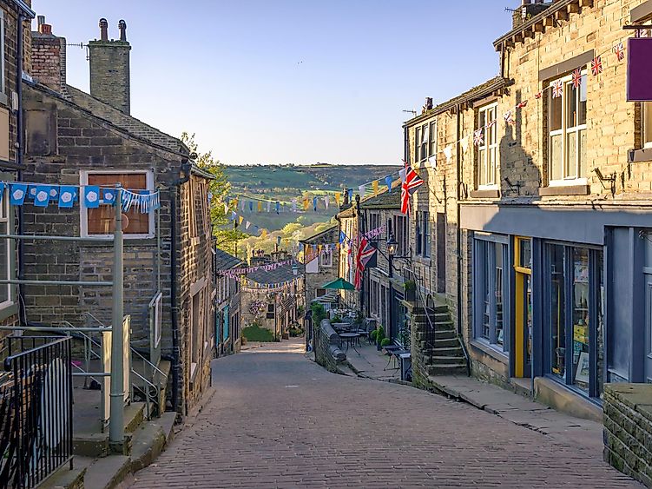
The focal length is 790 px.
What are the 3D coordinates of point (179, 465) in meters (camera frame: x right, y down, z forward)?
(-1.77, 2.67, 9.46)

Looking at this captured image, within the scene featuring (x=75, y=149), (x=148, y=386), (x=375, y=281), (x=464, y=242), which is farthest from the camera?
(x=375, y=281)

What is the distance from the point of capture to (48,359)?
7.29 meters

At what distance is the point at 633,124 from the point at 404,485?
252 inches

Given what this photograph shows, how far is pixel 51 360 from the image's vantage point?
726cm

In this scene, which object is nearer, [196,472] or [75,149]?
[196,472]

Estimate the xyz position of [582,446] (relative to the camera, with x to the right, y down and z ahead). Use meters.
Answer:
(3.46, 2.72, 10.64)

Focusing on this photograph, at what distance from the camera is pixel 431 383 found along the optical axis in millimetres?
19086

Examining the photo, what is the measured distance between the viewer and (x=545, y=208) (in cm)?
1440

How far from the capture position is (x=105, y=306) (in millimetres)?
15096

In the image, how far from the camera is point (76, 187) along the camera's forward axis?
10.7 metres

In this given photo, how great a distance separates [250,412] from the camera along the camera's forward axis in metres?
15.5

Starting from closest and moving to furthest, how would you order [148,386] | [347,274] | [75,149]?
1. [148,386]
2. [75,149]
3. [347,274]

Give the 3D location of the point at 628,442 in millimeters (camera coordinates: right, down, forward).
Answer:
(3283, 2145, 8545)

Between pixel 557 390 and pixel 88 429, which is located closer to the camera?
pixel 88 429

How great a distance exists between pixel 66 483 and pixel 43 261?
8648 millimetres

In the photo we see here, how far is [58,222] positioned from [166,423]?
4.87m

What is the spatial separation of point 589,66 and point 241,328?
53093 millimetres

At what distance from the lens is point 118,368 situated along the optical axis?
9010mm

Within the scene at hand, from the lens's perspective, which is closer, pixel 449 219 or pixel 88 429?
pixel 88 429

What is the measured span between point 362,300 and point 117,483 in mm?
26135

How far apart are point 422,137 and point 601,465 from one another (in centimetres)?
1592

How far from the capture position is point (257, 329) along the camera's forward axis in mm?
68200
